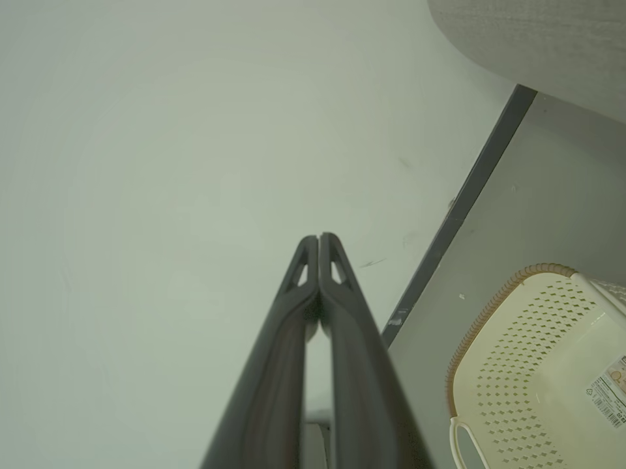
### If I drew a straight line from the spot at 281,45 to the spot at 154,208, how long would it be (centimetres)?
Just about 34.2 cm.

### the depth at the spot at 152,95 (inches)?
It's 17.7 in away.

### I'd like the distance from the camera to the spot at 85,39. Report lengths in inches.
About 15.3 in.

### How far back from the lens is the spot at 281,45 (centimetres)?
Estimated at 44.2 cm.

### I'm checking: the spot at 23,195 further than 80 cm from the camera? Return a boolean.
false

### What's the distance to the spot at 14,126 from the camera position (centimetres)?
42.7 cm or so.

